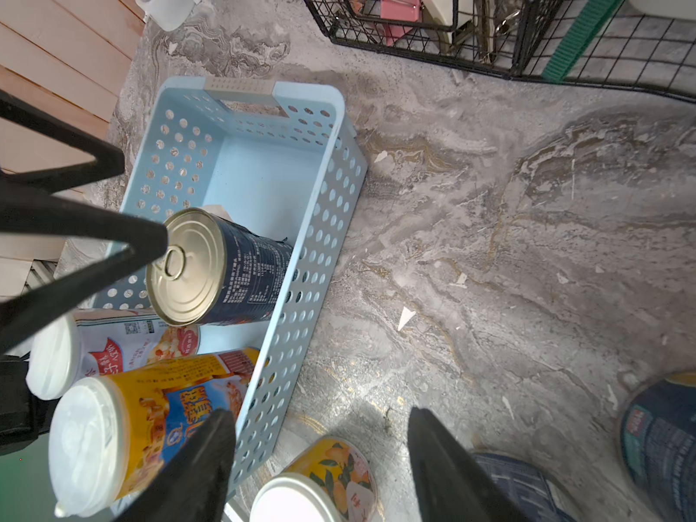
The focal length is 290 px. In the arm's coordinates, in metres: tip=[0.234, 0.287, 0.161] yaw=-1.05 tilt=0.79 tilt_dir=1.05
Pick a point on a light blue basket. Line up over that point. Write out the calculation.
Light blue basket: pixel (277, 165)
Where the gripper would land: (413, 363)
Gap right in the picture ≈ -0.130 m
Gap up in the picture ≈ 0.182 m
Picture right, in the arm's axes = (cos(yaw), sin(yaw)) = (cos(-1.05), sin(-1.05)) = (0.498, -0.867)
Picture up, in the arm's axes = (-sin(yaw), cos(yaw)) = (0.867, 0.498)
Move = gap right × picture right + gap up × picture up = -0.130 × (0.498, -0.867) + 0.182 × (0.867, 0.498) = (0.093, 0.203) m
Target = tip + move = (0.234, 0.287) + (0.093, 0.203) = (0.327, 0.490) m
Distance to move = √(0.093² + 0.203²) = 0.223 m
Lined up to begin with (within 0.02 m)? 0.223 ≥ 0.02, so no
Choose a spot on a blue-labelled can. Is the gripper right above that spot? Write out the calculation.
Blue-labelled can: pixel (214, 281)
Where the gripper would land: (413, 363)
Gap right in the picture ≈ -0.096 m
Gap up in the picture ≈ 0.052 m
Picture right, in the arm's axes = (cos(yaw), sin(yaw)) = (cos(-1.05), sin(-1.05)) = (0.498, -0.867)
Picture up, in the arm's axes = (-sin(yaw), cos(yaw)) = (0.867, 0.498)
Move = gap right × picture right + gap up × picture up = -0.096 × (0.498, -0.867) + 0.052 × (0.867, 0.498) = (-0.003, 0.109) m
Target = tip + move = (0.234, 0.287) + (-0.003, 0.109) = (0.231, 0.396) m
Distance to move = √((-0.003)² + 0.109²) = 0.109 m
Lined up (within 0.02 m)? 0.109 ≥ 0.02, so no
